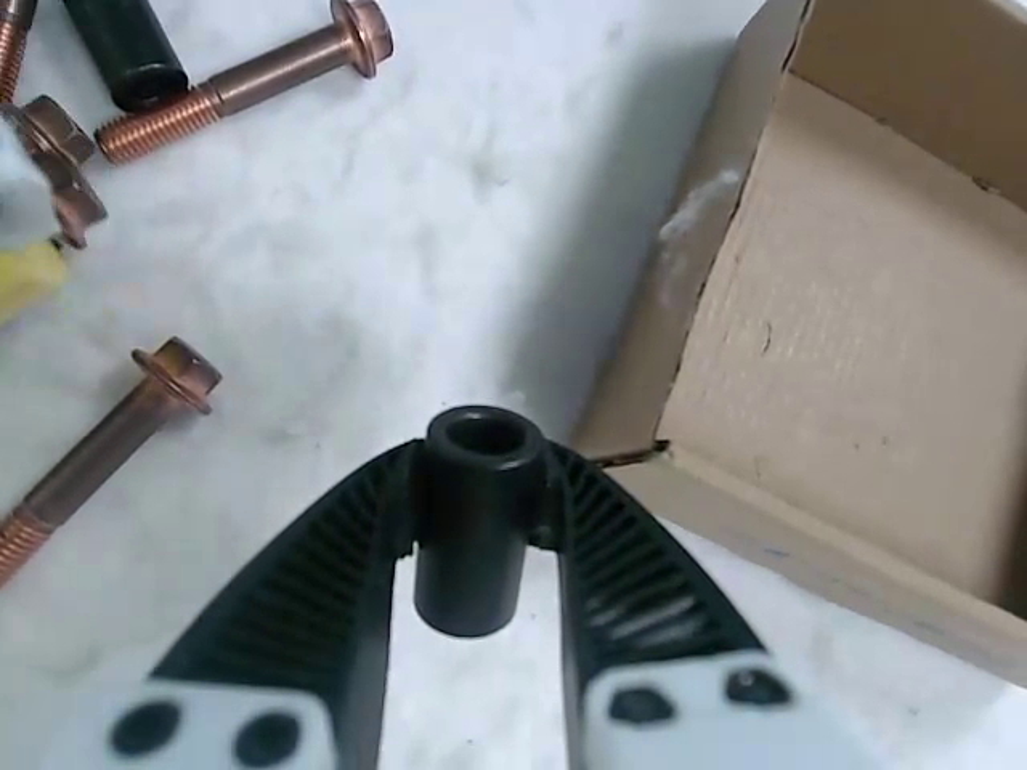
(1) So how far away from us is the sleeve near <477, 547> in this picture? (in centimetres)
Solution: 11.9cm
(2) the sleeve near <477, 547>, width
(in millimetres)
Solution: 19mm
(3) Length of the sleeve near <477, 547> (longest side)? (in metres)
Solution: 0.041m
